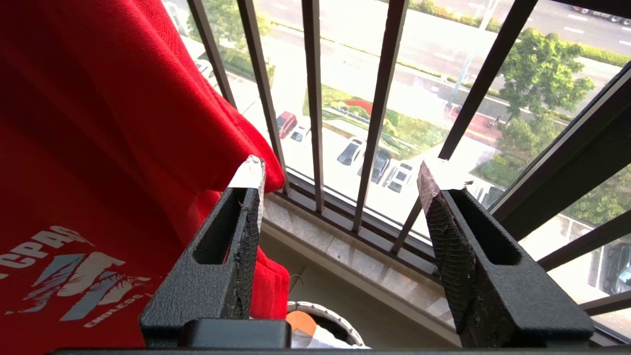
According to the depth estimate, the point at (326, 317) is 31.9 inches from the camera.
